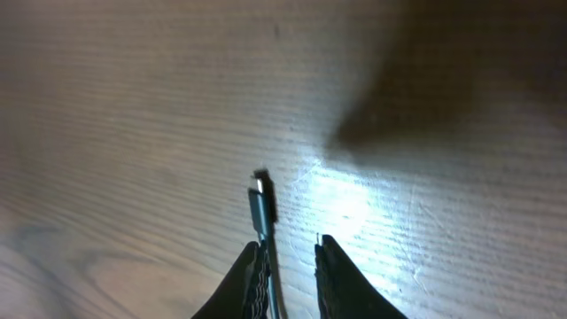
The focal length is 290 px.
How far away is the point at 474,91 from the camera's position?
99mm

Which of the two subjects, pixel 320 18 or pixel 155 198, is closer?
pixel 320 18

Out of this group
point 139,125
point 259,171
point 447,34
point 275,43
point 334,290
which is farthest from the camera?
point 139,125

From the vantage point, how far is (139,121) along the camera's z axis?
0.534 feet

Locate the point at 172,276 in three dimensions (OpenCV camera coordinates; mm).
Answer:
(-74, 81, 194)

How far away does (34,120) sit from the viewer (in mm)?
200

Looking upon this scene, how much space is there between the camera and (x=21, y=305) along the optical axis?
12.21 inches

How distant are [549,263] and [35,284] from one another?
1.295ft

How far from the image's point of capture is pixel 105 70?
0.16 metres

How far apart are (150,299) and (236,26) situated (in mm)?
201

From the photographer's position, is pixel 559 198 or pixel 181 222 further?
pixel 181 222

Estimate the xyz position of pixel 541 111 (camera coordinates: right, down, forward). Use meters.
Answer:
(0.085, -0.015, 0.093)

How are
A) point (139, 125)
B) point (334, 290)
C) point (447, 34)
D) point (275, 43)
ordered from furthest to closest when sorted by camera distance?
point (139, 125) → point (275, 43) → point (447, 34) → point (334, 290)

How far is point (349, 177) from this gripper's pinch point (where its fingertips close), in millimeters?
50

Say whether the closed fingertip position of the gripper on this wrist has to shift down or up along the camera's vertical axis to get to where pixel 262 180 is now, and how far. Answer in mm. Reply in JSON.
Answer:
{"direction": "up", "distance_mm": 24}

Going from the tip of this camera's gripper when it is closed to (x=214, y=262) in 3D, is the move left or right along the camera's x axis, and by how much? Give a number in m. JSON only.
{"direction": "left", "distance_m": 0.040}

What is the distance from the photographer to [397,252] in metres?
0.13

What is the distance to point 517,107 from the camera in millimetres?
95

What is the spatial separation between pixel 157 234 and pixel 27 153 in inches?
5.04

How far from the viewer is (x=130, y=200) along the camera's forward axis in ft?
0.61

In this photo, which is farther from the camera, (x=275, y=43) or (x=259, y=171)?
(x=259, y=171)

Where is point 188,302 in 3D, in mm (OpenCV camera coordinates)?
(-64, 99, 196)

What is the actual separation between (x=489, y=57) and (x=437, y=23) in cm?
2.0

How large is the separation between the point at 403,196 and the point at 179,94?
0.12 metres

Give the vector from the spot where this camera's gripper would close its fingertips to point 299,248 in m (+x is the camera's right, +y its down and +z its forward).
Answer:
(0.009, 0.011, 0.052)

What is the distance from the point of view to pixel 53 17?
0.535 ft

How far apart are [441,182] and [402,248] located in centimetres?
3.4
